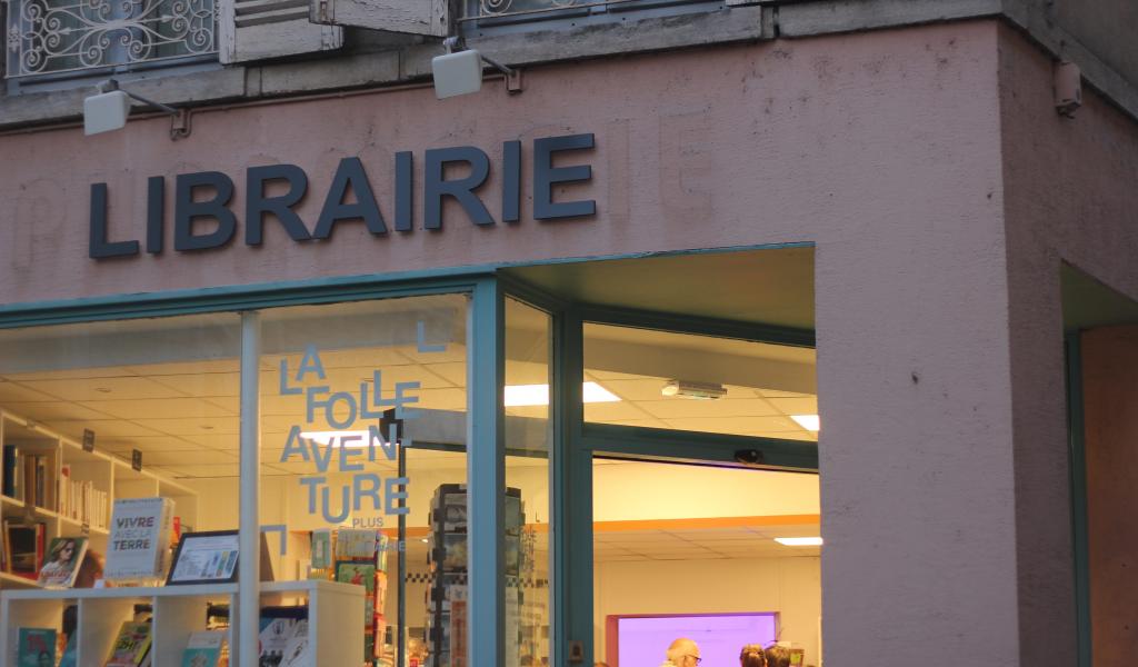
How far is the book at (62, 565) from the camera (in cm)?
804.7
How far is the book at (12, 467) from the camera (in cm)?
833.6
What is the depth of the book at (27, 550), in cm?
821.1
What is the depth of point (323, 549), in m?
7.562
